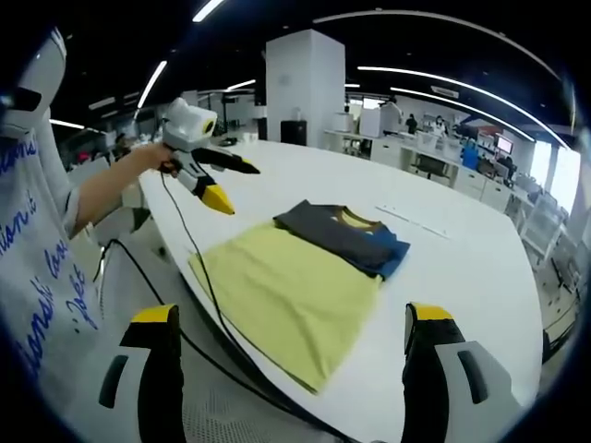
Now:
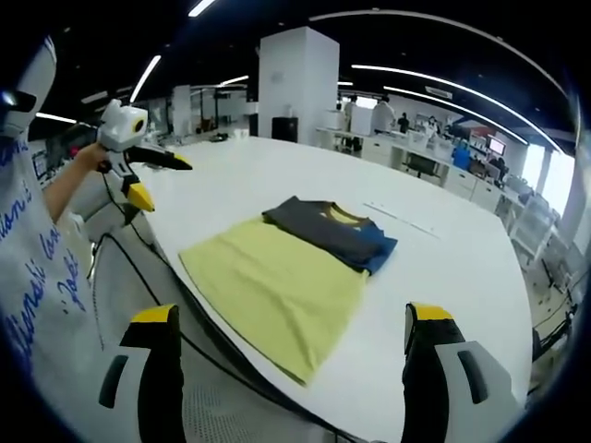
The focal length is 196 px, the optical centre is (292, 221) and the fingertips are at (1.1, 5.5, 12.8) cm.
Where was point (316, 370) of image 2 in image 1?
[329, 378]
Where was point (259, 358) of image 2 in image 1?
[271, 367]
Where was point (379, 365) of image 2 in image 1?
[390, 371]
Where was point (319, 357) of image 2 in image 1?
[331, 365]
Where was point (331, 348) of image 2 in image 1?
[343, 355]
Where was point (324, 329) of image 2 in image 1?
[336, 335]
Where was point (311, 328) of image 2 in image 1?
[323, 335]
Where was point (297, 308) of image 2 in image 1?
[309, 315]
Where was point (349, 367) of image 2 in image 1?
[361, 375]
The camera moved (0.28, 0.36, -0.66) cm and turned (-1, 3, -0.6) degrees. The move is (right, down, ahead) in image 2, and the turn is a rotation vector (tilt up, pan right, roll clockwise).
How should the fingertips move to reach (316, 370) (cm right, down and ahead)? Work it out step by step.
Same point in image 1: (329, 378)
Lens distortion: too large to triangulate
Depth ≈ 21.1 cm
Right of the camera ≈ 3.4 cm
Down from the camera ≈ 20.5 cm
From the fingertips = (right, down, depth) - fingertips = (3.4, 20.5, 21.1) - (1.1, 5.5, 12.8) = (2.3, 15.0, 8.3) cm
Would closing now pinch that exact spot? no
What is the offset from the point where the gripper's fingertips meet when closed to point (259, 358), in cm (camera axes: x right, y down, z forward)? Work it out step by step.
Same point in image 1: (271, 367)
Lens distortion: too large to triangulate
Depth ≈ 22.6 cm
Right of the camera ≈ -4.6 cm
Down from the camera ≈ 19.5 cm
From the fingertips = (right, down, depth) - fingertips = (-4.6, 19.5, 22.6) - (1.1, 5.5, 12.8) = (-5.7, 14.0, 9.8) cm
Would closing now pinch that exact spot? no
